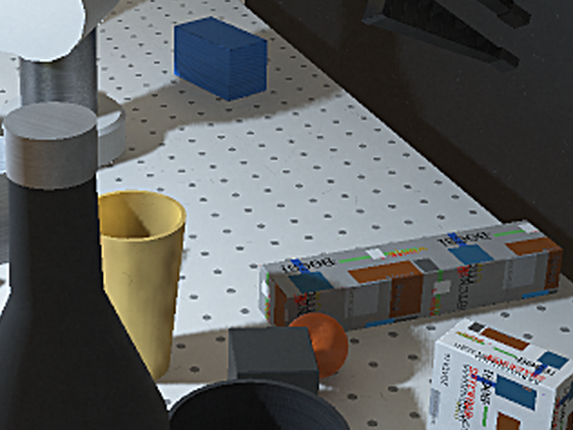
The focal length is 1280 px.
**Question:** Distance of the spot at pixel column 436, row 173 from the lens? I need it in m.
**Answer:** 1.075

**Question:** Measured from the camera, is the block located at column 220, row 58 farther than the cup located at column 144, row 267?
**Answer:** yes

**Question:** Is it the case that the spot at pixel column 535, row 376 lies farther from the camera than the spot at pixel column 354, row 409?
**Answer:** no

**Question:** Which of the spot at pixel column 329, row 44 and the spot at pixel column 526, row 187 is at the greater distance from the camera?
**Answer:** spot at pixel column 329, row 44

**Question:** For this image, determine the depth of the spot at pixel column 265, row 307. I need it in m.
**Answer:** 0.863

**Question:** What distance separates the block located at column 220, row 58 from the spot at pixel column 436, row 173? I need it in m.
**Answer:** 0.237

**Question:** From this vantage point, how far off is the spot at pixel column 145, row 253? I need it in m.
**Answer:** 0.741

